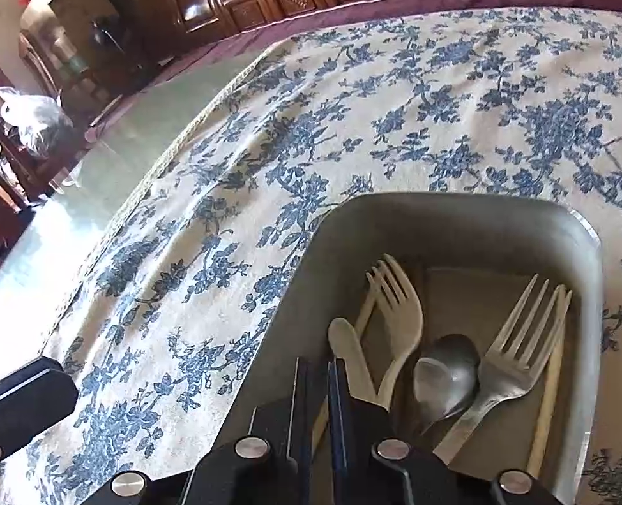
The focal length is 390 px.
Ranking the point at (350,32) and the point at (387,201) by depth, the farther comes out as the point at (350,32).
The depth of the point at (165,428) is 0.21m.
Measured in 3D, the distance from the point at (398,273) to the point at (615,240) is 0.12m.
